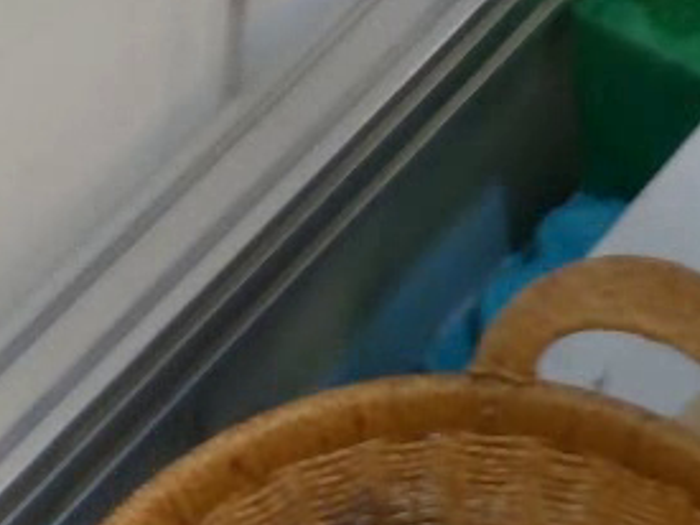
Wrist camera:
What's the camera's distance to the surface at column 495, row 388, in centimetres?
46.2 centimetres
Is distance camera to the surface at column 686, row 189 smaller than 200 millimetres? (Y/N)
N
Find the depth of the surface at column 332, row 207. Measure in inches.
27.1 inches
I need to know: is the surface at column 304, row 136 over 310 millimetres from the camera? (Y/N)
Y
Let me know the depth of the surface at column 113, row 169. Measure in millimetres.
657 millimetres
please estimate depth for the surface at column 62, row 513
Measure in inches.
24.9 inches
